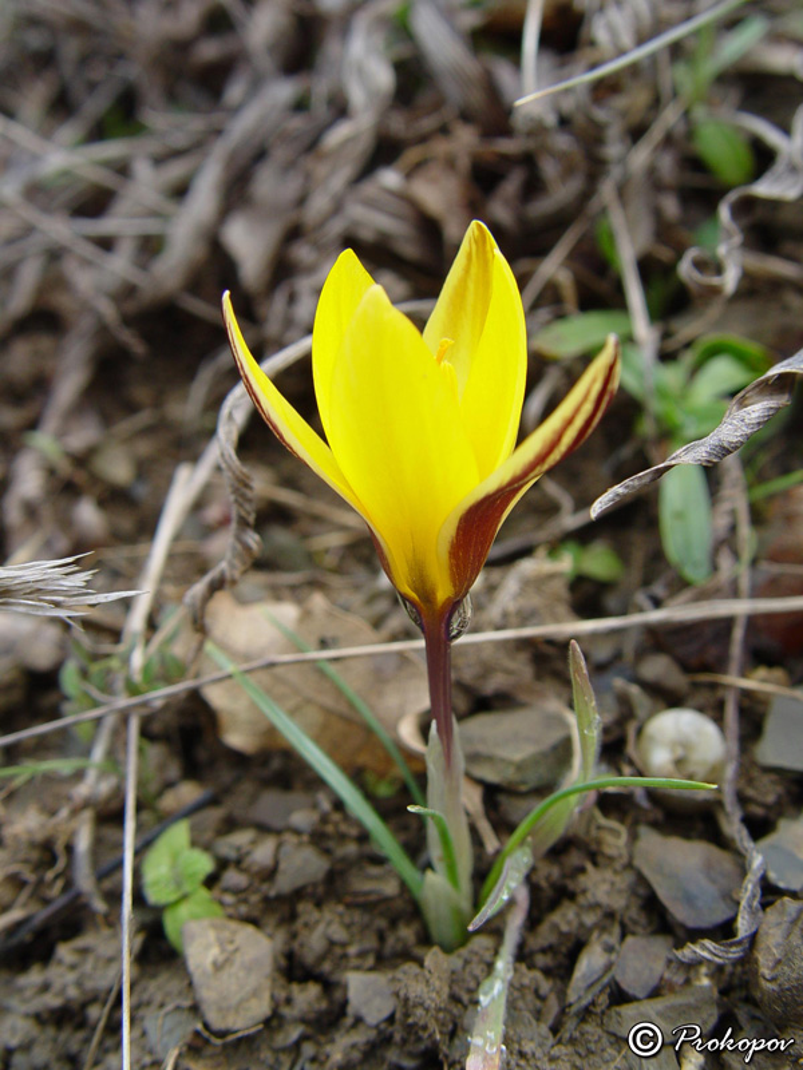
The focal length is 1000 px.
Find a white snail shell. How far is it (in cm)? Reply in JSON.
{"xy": [681, 746], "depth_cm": 11.7}
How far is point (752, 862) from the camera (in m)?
0.103
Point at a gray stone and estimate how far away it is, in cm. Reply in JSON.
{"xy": [229, 973], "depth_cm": 10.6}
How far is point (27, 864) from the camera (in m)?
0.121
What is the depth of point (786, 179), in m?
0.147
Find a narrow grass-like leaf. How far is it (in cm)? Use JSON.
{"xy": [327, 773], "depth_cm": 11.0}
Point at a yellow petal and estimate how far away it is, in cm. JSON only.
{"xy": [399, 440], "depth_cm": 7.9}
